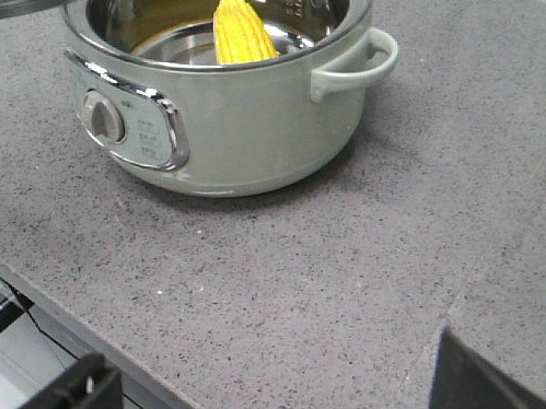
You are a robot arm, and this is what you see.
**Question for the scene: gripper goes 16 centimeters ahead in its facing direction — is the pot handle located at x=326, y=81 still beyond it?**
yes

**Quick one: fingertip distance to the corn located at x=241, y=39? Report lengths in centimetres. Digits only.**
37.6

**Tell me the sideways distance I'd have to cover to line up with the pot handle located at x=326, y=81. Report lengths in centimetres. Digits only. Use signs: + is left.**
-3.7

**In the gripper's frame, what's the up/down move from the current aim to the pot handle located at x=326, y=81? Report lengths in centimetres. Digits only. Positive means up.**
4.4

